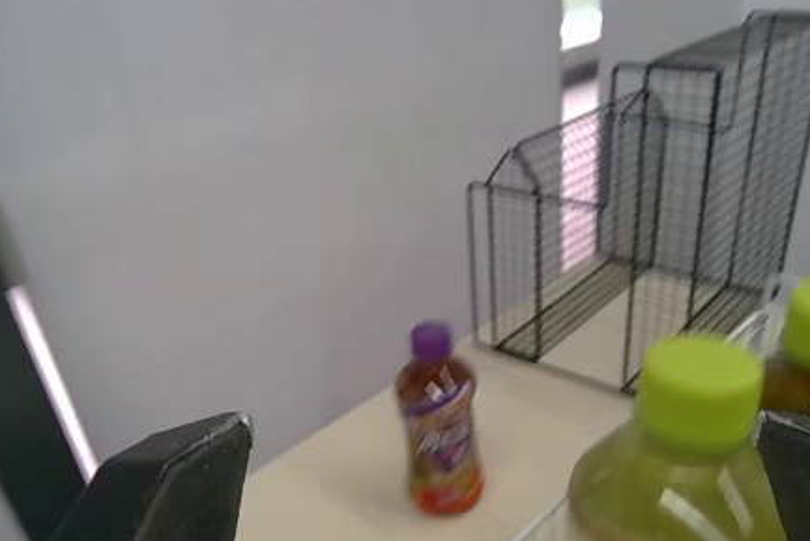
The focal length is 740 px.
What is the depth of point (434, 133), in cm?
89.2
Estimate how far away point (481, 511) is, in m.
0.58
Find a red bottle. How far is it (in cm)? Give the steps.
Location: (436, 382)
Opposite edges: (406, 421), (473, 415)
Size in pixels = sqrt((473 - 406)^2 + (421 - 415)^2) = 67 px
Real size: about 4.8 cm
Depth = focal length * real size / size in pixels = 740 * 4.8 / 67 = 53.0 cm
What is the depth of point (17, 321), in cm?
60.8
